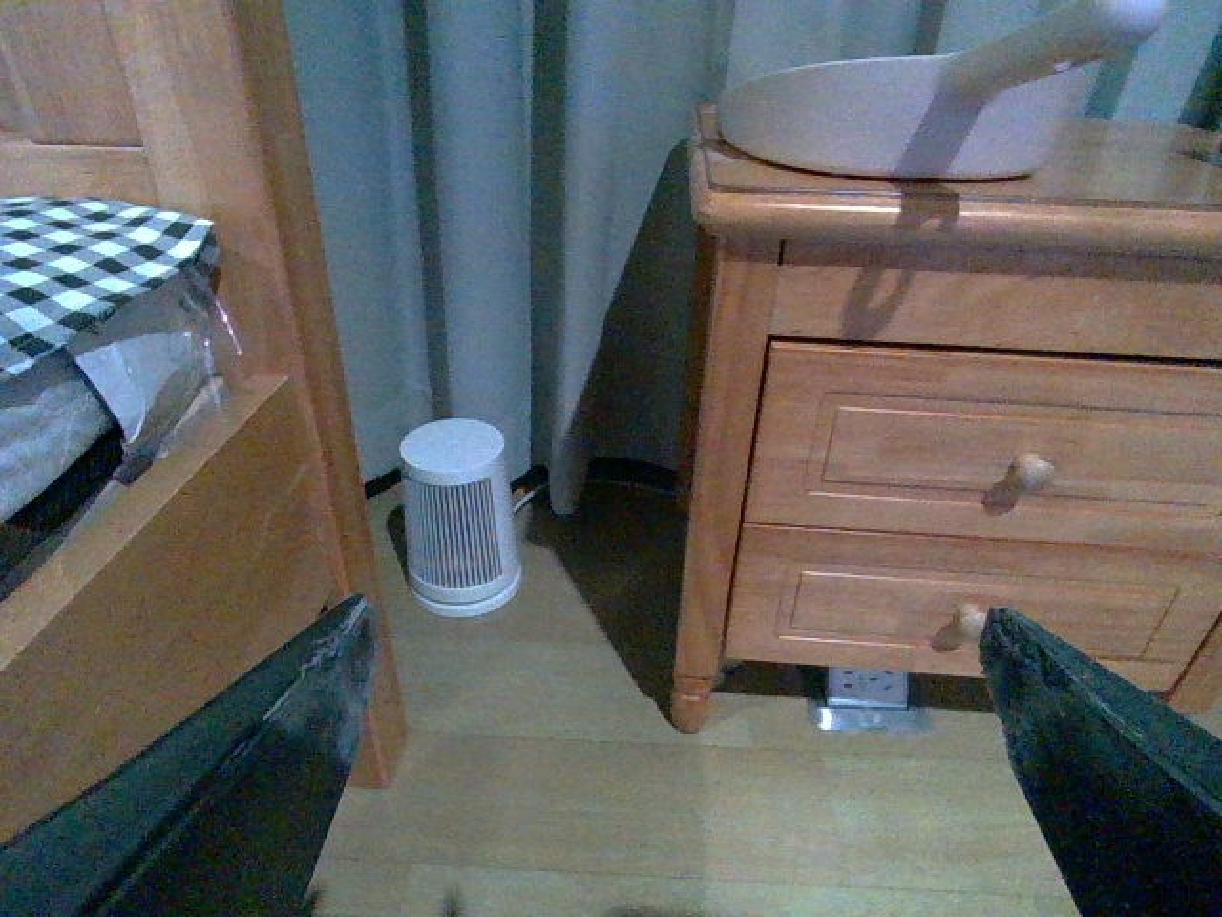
Operator: Could you tell me whether the white ribbed cylinder @ (459, 520) would fit into a gap 0.06 m wide?
Robot: No
Operator: Measure longest side of the white ribbed cylinder @ (459, 520). Measure in meters. A rough figure will do. Leave out the unit.
Robot: 0.22
Operator: In this image, which is closer: the bed @ (132, 593) or the white ribbed cylinder @ (459, 520)?
Robot: bed
